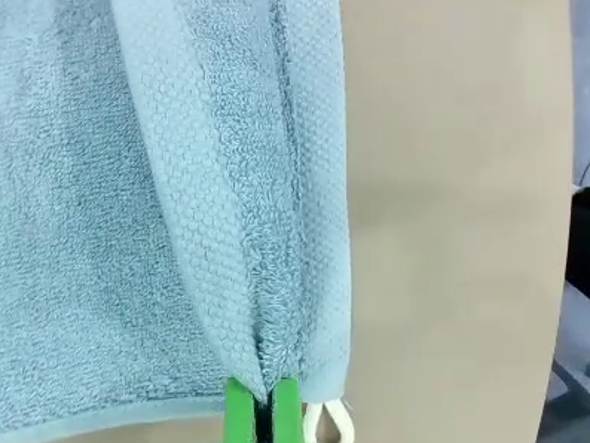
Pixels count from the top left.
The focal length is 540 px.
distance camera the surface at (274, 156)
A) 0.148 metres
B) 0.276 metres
A) 0.148 metres
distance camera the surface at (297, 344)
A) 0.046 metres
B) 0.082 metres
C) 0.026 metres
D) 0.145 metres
D) 0.145 metres
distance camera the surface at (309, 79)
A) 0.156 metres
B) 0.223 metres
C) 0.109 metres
A) 0.156 metres
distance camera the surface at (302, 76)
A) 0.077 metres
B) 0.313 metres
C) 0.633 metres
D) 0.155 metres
D) 0.155 metres
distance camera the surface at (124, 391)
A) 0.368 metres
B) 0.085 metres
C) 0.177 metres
C) 0.177 metres
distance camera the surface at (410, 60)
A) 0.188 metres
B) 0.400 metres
A) 0.188 metres
